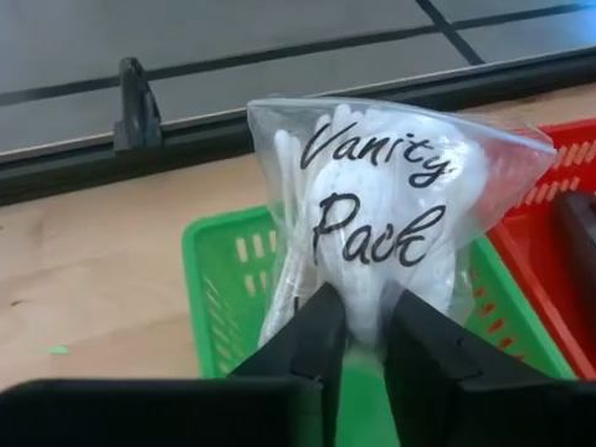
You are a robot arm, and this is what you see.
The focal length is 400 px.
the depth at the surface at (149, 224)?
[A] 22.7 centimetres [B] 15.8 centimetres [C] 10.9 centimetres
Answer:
A
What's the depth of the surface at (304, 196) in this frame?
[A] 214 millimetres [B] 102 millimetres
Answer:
B
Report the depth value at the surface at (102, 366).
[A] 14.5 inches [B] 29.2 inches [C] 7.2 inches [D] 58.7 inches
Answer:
C
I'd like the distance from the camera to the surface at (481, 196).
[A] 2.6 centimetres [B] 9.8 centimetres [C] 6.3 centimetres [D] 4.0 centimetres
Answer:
B
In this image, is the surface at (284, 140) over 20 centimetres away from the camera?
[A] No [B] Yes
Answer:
A
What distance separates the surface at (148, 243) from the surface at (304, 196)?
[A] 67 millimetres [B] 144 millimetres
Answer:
B
